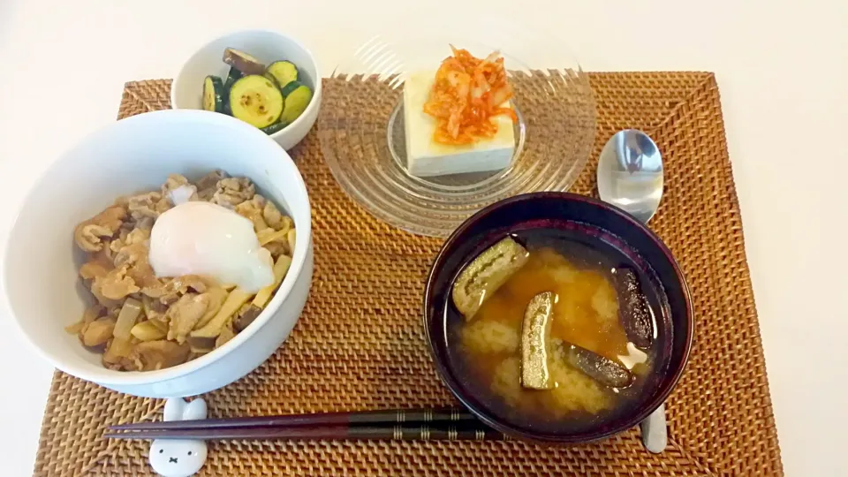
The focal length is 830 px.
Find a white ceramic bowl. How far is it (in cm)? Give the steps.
Location: (266, 55)
Opposite edges: (183, 65), (319, 85)
Size in pixels = √((319 - 183)² + (85 - 65)²) = 137 px
True size ≈ 7.7 cm
Distance from the camera = focal length × true size / size in pixels = 830 × 7.7 / 137 = 46.6 cm
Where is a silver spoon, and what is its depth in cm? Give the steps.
Location: (638, 200)
Opposite edges: (627, 129), (656, 452)
Size in pixels = √((656 - 627)² + (452 - 129)²) = 324 px
True size ≈ 17.0 cm
Distance from the camera = focal length × true size / size in pixels = 830 × 17.0 / 324 = 43.5 cm
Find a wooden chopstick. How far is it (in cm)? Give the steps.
Location: (319, 426)
Opposite edges: (107, 433), (499, 433)
Size in pixels = 499 - 107 = 392 px
True size ≈ 17.7 cm
Distance from the camera = focal length × true size / size in pixels = 830 × 17.7 / 392 = 37.5 cm
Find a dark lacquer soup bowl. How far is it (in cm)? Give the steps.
Location: (586, 232)
Opposite edges: (427, 288), (692, 330)
Size in pixels = √((692 - 427)² + (330 - 288)²) = 268 px
True size ≈ 11.6 cm
Distance from the camera = focal length × true size / size in pixels = 830 × 11.6 / 268 = 35.9 cm
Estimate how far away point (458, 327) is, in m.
0.370
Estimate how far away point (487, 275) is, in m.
0.372
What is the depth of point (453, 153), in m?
0.429
